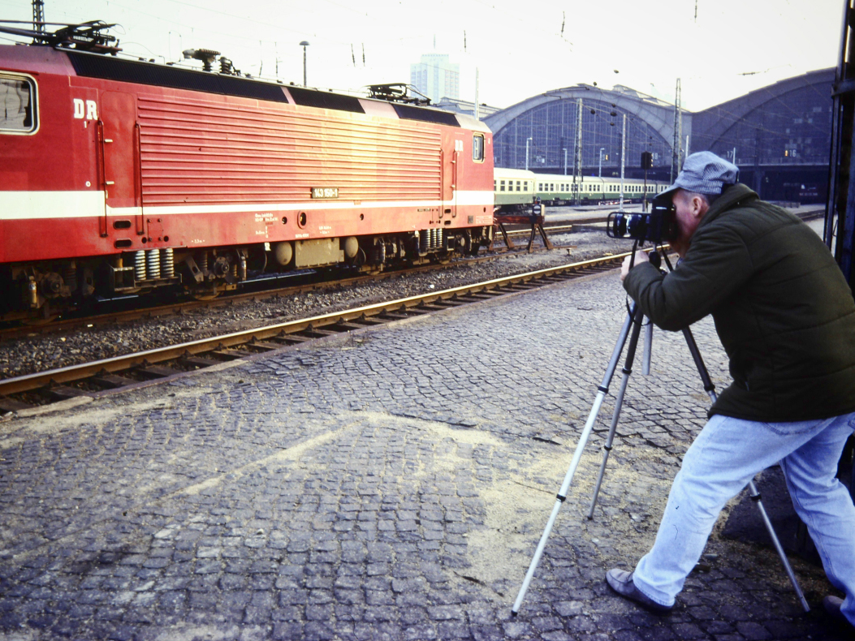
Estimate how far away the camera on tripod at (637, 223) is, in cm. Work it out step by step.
Opposite edges: (606, 231), (675, 221)
Real span ≈ 31.8 cm
Span in the image = √((675 - 606)² + (231 - 221)²) = 70 px
Focal length ≈ 690 px
Depth = focal length × real span / span in the image = 690 × 31.8 / 70 = 313.5 cm
